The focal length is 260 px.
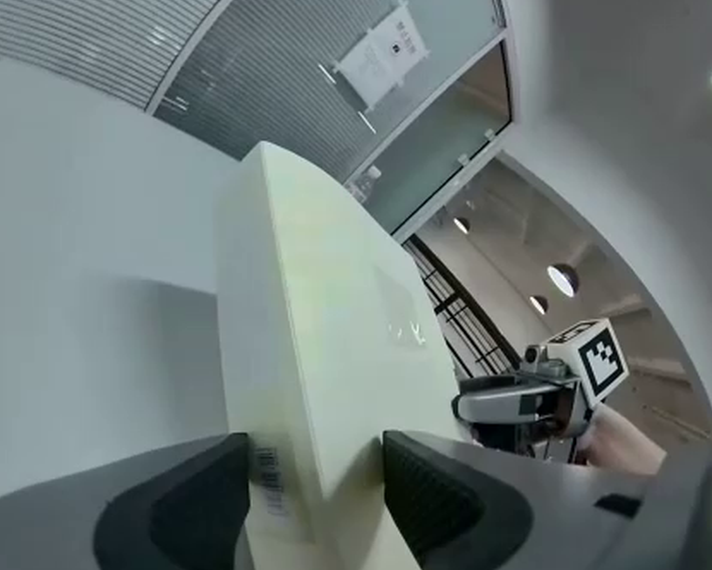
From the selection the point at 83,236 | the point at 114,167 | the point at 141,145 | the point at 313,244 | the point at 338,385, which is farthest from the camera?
the point at 141,145

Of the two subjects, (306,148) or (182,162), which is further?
(306,148)

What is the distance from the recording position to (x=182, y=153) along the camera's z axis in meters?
0.410

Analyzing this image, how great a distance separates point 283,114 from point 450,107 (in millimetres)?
1330

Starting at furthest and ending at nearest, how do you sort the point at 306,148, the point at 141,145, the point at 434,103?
the point at 434,103 > the point at 306,148 > the point at 141,145

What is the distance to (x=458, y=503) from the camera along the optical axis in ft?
0.158

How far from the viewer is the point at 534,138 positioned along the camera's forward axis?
2.055m

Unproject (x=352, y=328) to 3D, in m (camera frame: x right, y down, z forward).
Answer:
(-0.001, 0.020, 0.116)

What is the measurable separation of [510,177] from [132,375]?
4081 millimetres

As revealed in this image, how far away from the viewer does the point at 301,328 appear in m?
0.094

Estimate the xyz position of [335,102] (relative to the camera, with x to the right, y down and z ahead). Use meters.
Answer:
(-0.078, -0.900, 1.141)

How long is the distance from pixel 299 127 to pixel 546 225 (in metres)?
3.527

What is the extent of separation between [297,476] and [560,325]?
19.133 ft

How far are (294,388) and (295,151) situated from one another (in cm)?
139.3

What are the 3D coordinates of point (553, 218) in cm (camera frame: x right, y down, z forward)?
(257.0, -88.5, 299.8)

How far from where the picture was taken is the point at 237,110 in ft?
3.030

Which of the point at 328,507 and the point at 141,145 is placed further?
the point at 141,145

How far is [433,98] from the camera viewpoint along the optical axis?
1.405 metres

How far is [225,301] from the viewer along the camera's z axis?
0.340 feet

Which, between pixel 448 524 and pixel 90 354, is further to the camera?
pixel 90 354

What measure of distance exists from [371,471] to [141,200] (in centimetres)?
34.0

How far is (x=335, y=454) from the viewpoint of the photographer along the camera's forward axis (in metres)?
0.080

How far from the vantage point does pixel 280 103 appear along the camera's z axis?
39.70 inches
